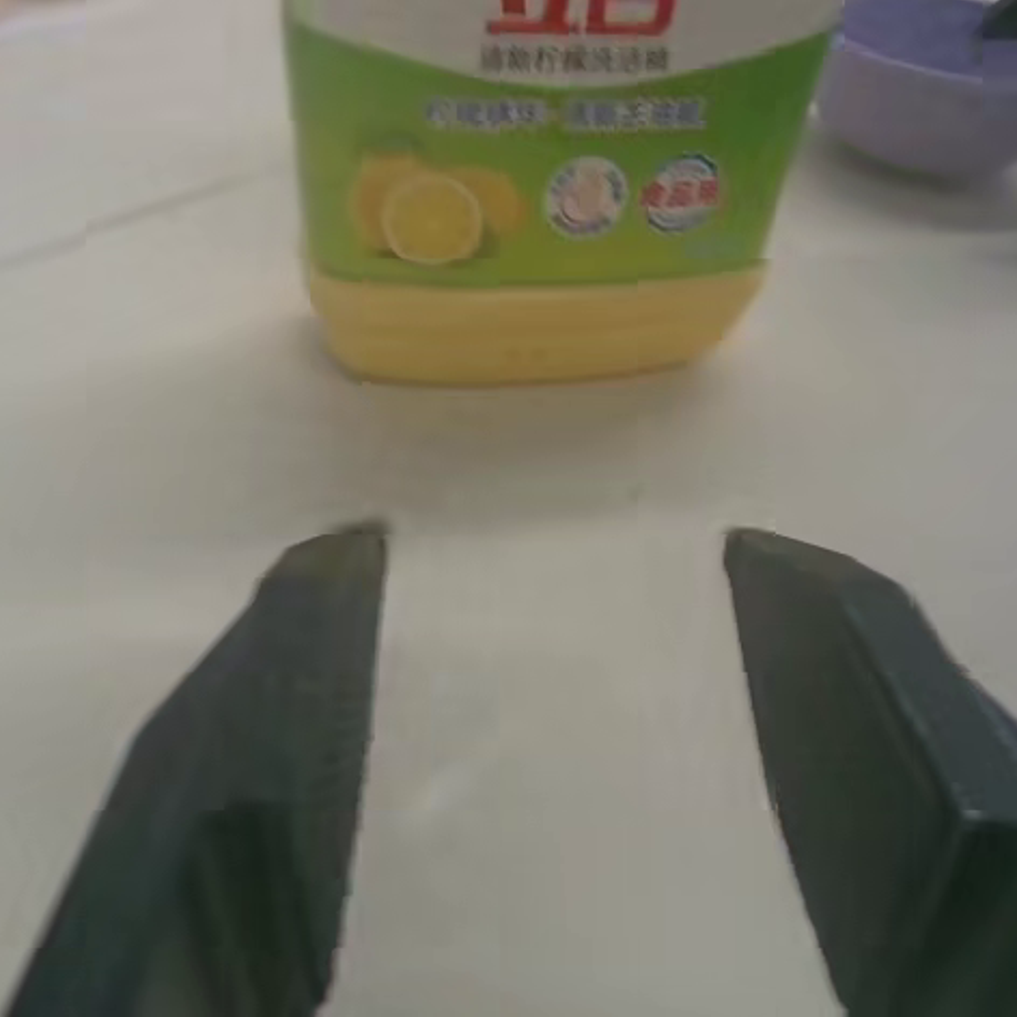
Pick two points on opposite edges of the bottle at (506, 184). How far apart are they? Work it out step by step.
Physical size ≈ 11.9 cm
Opposite edges: (300, 184), (783, 184)
Size in pixels = 783 - 300 = 483 px
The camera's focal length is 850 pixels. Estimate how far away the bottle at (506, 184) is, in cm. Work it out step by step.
Distance = focal length × physical size / size in pixels = 850 × 11.9 / 483 = 20.9 cm
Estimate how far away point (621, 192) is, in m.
0.21
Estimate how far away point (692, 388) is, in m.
0.24
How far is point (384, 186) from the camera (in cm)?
20.0
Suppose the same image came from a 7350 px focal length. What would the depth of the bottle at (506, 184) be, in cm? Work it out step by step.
Distance = focal length × physical size / size in pixels = 7350 × 11.9 / 483 = 181.1 cm
